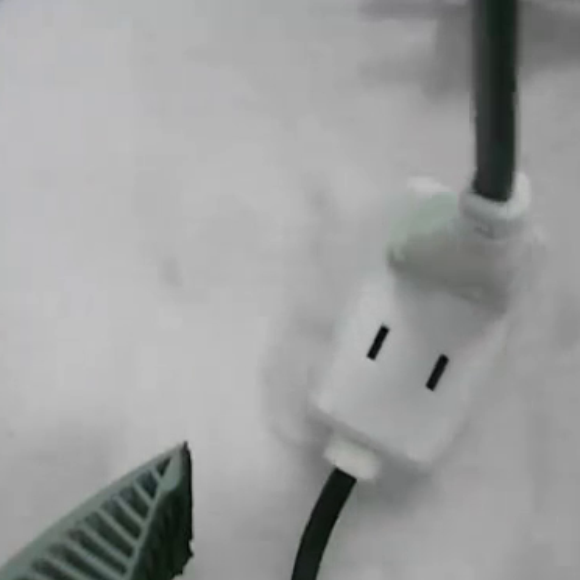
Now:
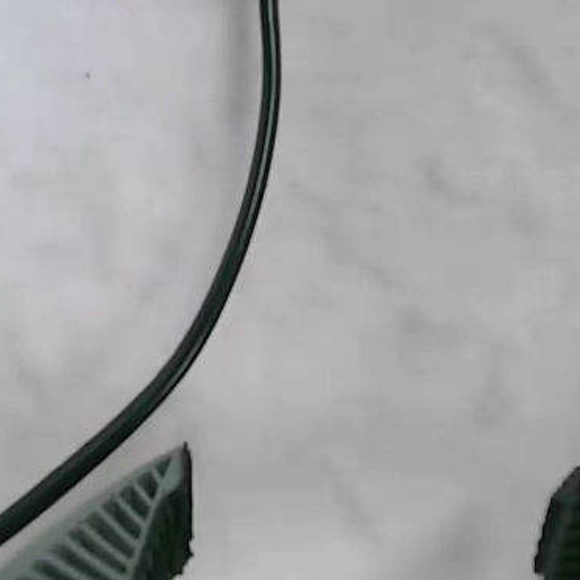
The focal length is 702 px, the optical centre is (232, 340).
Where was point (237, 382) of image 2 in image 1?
out of view
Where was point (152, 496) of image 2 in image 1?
on the gripper
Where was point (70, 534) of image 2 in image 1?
on the gripper
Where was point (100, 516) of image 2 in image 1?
on the gripper
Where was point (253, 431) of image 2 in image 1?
out of view
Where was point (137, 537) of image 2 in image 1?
on the gripper
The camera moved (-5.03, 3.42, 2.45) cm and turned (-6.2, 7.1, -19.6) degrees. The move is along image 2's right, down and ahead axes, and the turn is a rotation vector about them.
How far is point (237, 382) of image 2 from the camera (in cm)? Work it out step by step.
Same point in image 1: out of view, so can't triangulate
Estimated depth ~ 15.0 cm
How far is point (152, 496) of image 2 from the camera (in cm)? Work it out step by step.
Same point in image 1: it moves with the camera, so can't triangulate
Estimated depth ~ 10.9 cm
